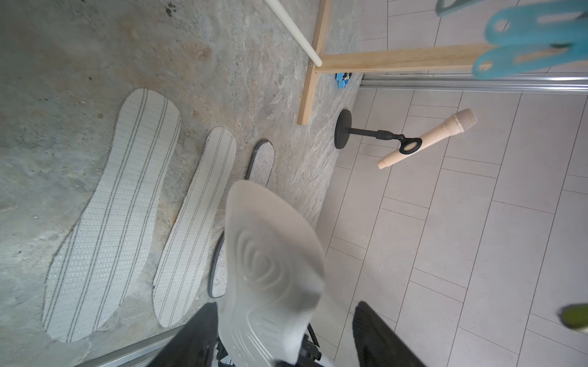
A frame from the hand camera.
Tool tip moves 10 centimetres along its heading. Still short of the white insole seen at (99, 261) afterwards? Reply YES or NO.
NO.
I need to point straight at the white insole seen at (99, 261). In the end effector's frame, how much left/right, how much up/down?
17.0 centimetres left, 4.9 centimetres down.
